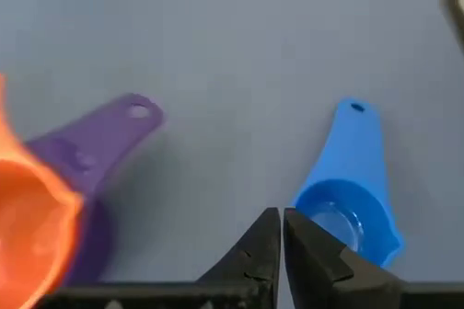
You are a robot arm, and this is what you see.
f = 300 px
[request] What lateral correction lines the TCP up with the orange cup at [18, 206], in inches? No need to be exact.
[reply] Maybe 6 inches to the left.
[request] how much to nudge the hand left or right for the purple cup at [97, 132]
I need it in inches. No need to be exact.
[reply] About 4 inches to the left.
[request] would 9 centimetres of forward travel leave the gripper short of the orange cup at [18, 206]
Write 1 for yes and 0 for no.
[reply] 0
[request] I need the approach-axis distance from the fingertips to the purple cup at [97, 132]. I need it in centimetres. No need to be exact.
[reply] 8 centimetres or so.
